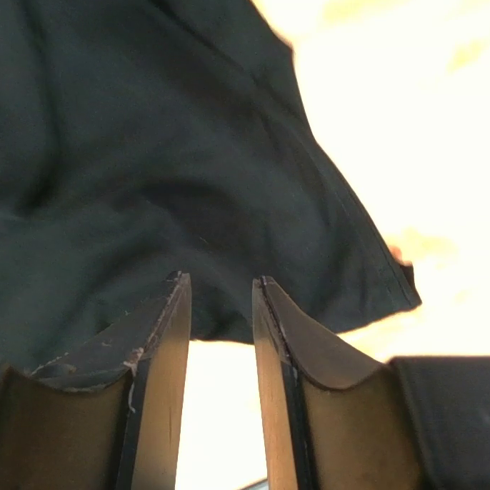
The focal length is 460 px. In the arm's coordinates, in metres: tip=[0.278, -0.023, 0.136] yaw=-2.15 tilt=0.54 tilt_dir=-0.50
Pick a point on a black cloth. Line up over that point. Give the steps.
Black cloth: pixel (72, 155)
Where the gripper would land: (231, 187)
Offset right in the image: about -0.092 m
Offset up in the image: about 0.019 m
Image right, in the arm's axes = (cos(yaw), sin(yaw)) = (cos(-2.15), sin(-2.15)) = (-0.547, -0.837)
Image up, in the arm's axes = (-sin(yaw), cos(yaw)) = (0.837, -0.547)
Move = offset right * image right + offset up * image up = -0.092 * (-0.547, -0.837) + 0.019 * (0.837, -0.547) = (0.066, 0.067) m
Goal = tip + move = (0.278, -0.023) + (0.066, 0.067) = (0.344, 0.044) m
Distance to move = sqrt(0.066^2 + 0.067^2) = 0.094 m
Lined up already (within 0.02 m)? 0.094 >= 0.02, so no
